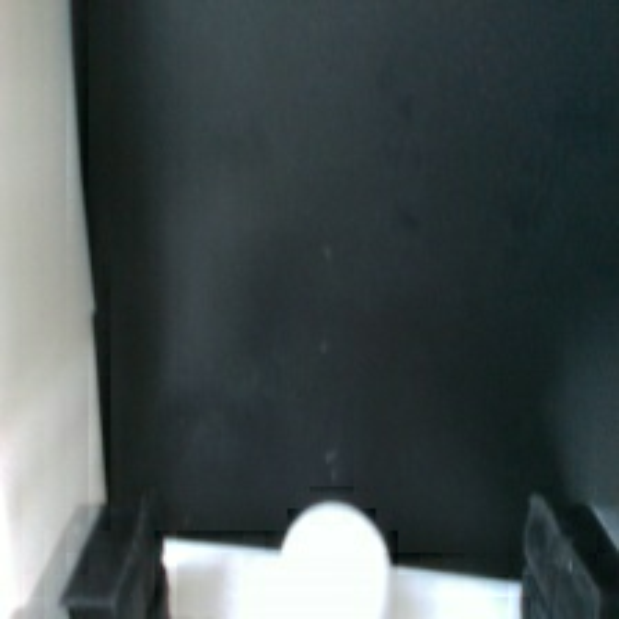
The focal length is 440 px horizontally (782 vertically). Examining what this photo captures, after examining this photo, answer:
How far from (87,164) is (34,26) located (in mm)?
24

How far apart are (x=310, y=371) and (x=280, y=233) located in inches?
0.75

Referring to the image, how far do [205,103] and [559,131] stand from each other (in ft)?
0.231

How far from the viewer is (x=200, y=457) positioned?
10.6 centimetres

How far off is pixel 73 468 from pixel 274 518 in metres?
0.044

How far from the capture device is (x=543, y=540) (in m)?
0.078

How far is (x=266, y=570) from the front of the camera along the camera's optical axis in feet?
0.330

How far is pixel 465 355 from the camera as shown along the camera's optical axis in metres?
0.094

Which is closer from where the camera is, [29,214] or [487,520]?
[29,214]

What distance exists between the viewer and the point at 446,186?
89mm

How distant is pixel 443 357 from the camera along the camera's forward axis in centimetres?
9.5

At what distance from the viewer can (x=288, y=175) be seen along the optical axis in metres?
0.092

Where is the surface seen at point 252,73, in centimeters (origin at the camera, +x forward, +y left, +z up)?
(8.9, 1.2, 2.7)

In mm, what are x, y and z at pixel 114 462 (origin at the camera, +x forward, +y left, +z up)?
(107, 49, -22)

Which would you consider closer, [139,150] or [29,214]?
[29,214]

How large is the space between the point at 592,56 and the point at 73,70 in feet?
0.337

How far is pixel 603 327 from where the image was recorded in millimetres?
90

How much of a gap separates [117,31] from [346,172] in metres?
0.050

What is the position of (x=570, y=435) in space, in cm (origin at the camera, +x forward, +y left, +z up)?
(9.4, -5.5, -1.6)

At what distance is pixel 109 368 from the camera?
104mm
